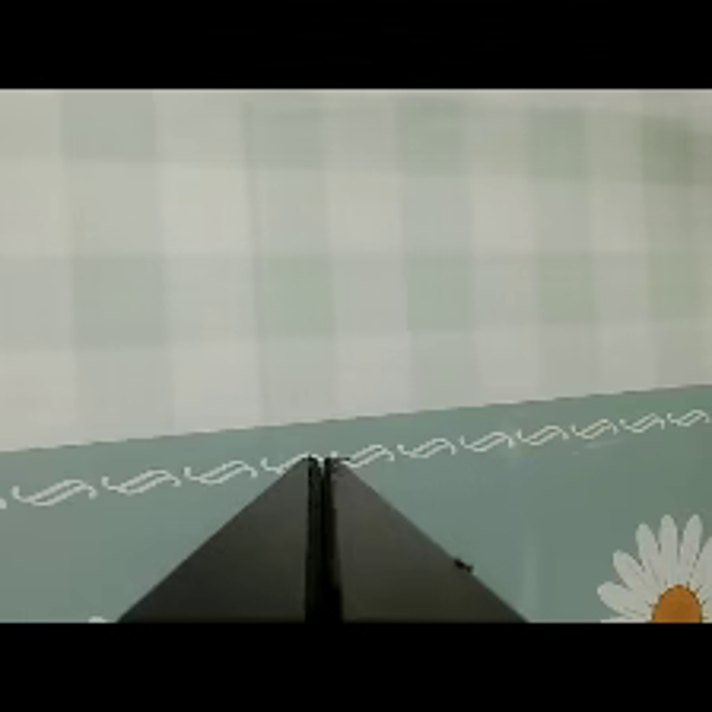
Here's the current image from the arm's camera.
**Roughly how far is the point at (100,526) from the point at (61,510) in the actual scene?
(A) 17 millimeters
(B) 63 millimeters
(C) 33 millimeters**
(A) 17 millimeters

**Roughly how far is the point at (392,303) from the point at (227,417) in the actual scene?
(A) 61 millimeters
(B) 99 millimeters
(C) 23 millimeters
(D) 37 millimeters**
(B) 99 millimeters

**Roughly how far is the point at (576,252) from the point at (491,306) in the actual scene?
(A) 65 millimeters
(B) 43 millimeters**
(A) 65 millimeters

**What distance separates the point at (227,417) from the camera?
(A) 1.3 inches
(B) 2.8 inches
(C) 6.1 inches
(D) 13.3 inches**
(D) 13.3 inches

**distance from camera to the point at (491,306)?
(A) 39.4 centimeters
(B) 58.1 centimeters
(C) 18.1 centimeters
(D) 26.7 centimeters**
(A) 39.4 centimeters

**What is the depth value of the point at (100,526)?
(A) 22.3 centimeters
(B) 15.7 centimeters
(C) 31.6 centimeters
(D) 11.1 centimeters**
(C) 31.6 centimeters

